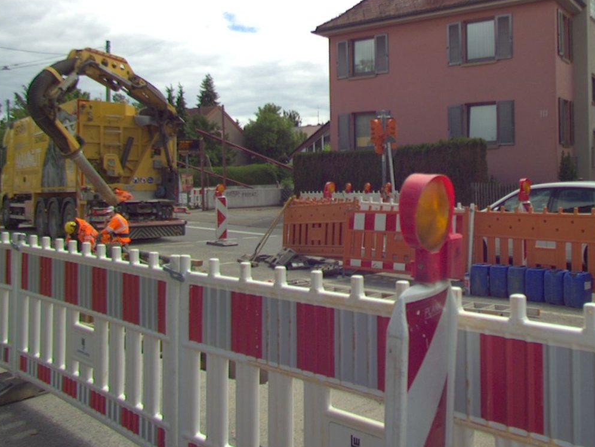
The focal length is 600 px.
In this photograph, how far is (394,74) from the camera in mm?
22039

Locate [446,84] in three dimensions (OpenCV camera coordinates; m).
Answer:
(5.36, -4.85, 20.77)

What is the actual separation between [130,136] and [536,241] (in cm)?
1224

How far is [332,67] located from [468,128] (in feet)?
20.7

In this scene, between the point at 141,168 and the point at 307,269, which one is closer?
the point at 307,269

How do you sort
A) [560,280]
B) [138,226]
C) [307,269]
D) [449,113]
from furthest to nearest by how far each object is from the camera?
[449,113] > [138,226] > [307,269] > [560,280]

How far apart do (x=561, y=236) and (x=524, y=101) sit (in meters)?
13.5

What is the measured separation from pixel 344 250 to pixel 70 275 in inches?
186

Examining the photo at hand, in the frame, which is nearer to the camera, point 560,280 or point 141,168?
point 560,280

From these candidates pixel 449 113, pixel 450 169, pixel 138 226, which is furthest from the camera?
pixel 449 113

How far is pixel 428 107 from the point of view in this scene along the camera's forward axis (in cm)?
2123

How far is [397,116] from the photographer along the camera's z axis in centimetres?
2207

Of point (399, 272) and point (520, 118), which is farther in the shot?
point (520, 118)

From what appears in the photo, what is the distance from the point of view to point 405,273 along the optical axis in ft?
28.2

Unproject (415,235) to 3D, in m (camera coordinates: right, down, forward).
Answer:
(1.70, 0.16, 8.50)

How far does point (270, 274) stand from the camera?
35.0ft

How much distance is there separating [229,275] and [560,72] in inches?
548

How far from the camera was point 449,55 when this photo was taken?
2050cm

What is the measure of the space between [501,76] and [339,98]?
6.72m

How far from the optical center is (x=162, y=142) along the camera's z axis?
16.1 m

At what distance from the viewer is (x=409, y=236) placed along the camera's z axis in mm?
8573

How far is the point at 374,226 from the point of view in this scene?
29.6 ft

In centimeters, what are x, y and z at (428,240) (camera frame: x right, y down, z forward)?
(189, 24, 843)
